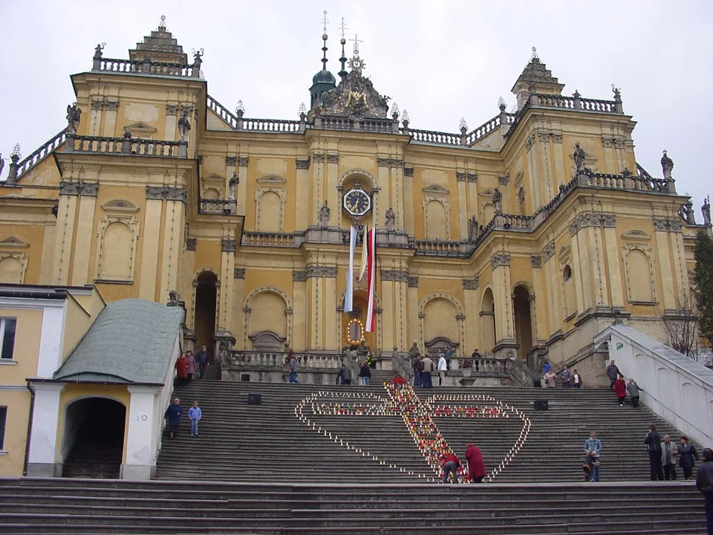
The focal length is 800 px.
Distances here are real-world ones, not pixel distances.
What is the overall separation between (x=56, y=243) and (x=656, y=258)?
25701 mm

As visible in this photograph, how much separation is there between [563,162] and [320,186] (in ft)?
42.0

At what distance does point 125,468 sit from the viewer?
19.5 metres

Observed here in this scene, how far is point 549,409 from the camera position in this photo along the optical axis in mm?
26750

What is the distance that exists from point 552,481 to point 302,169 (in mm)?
26689

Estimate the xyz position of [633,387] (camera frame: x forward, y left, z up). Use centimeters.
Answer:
(2761, -952, -412)

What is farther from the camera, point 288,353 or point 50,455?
point 288,353

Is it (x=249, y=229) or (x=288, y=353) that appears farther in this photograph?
(x=249, y=229)

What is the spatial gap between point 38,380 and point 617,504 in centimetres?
1428

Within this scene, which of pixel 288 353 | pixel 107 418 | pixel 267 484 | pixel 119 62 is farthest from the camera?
pixel 119 62

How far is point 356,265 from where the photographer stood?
41.6m

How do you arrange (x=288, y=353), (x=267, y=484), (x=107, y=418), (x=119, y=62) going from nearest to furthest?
(x=267, y=484)
(x=107, y=418)
(x=288, y=353)
(x=119, y=62)

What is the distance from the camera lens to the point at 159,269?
32.0m

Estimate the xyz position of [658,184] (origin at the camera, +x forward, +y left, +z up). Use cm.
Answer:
(3725, -1399, 384)

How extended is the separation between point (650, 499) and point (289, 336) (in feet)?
81.5

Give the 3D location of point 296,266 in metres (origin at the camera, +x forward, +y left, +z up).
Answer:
(41.97, 3.12, 0.06)

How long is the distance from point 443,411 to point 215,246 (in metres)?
16.9

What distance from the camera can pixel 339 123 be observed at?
44281mm

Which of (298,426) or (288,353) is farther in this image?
(288,353)

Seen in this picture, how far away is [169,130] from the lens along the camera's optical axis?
3878 centimetres

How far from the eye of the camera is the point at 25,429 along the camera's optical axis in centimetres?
2020

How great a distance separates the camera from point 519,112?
4456cm

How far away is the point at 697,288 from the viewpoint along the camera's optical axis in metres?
34.1
